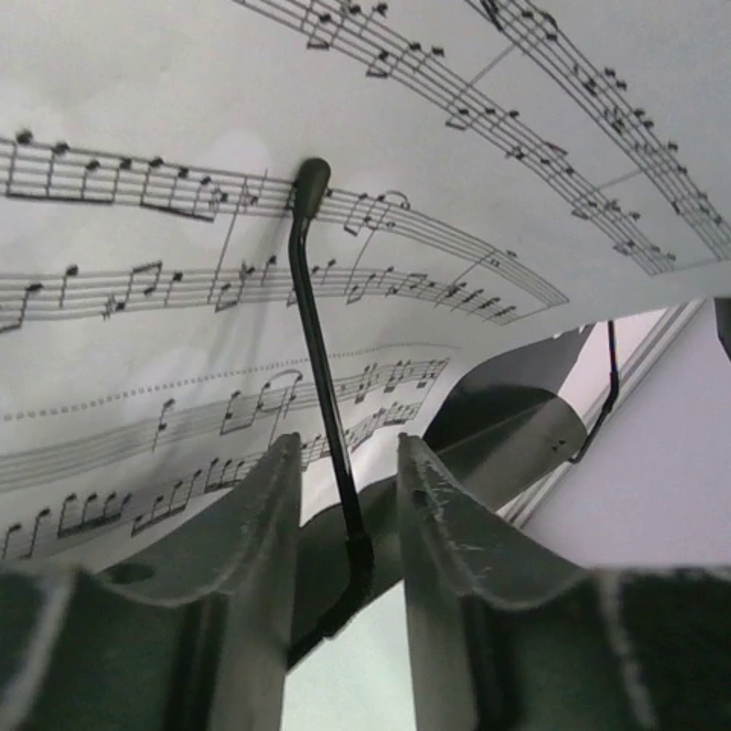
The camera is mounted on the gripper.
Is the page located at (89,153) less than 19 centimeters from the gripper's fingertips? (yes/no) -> yes
